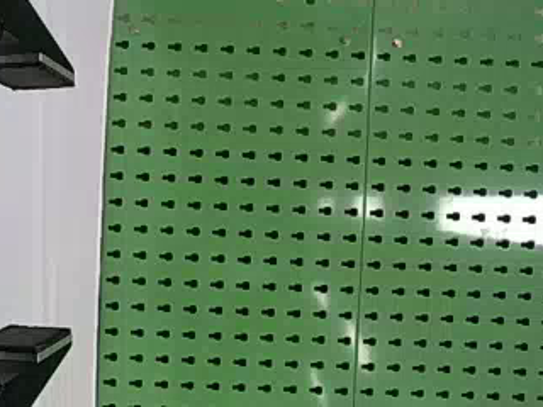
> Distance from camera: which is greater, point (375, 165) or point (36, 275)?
Point (375, 165)
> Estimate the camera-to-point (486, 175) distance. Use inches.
About 28.8 in
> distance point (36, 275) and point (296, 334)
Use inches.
About 19.0 in
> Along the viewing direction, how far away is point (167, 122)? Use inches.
About 26.7 in
